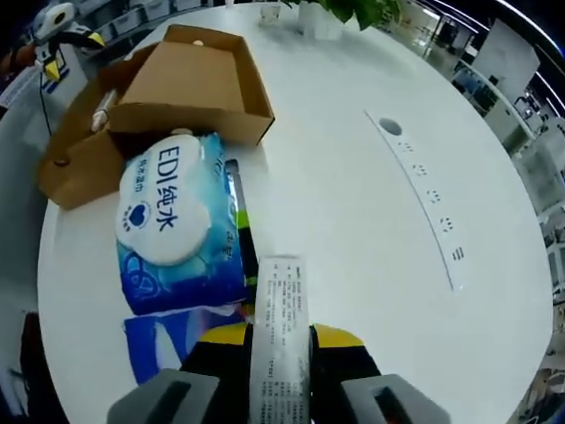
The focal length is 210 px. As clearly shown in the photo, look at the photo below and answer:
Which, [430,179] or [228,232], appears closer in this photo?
[228,232]

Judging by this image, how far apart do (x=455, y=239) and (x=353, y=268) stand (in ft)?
0.549

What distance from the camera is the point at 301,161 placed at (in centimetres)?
23.5

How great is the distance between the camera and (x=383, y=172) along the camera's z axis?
0.240 m

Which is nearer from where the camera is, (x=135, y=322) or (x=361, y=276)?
(x=135, y=322)

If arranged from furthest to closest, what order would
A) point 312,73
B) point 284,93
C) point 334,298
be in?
point 312,73, point 284,93, point 334,298

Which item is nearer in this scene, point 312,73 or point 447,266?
point 447,266

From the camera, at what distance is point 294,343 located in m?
0.079

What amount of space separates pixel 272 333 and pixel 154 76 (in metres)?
0.298

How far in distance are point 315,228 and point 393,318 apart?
0.392ft

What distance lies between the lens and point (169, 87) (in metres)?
0.194

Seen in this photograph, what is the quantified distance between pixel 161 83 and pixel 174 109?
10.7 cm

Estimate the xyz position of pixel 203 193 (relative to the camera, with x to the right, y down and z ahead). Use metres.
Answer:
(-0.054, -0.014, 0.137)

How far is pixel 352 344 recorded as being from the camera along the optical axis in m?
0.077

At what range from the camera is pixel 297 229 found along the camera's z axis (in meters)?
0.198

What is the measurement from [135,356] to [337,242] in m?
0.194

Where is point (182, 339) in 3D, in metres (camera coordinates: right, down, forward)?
(-0.059, 0.074, 0.097)

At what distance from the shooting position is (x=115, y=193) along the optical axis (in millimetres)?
201

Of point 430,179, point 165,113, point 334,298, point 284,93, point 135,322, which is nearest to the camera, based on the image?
point 135,322

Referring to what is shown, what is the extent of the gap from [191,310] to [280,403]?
0.249 feet

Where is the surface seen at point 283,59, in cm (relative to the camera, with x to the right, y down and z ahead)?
(0.3, -32.8, 36.4)

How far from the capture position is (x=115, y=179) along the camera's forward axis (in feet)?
0.603

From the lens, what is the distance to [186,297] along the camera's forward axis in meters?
0.118
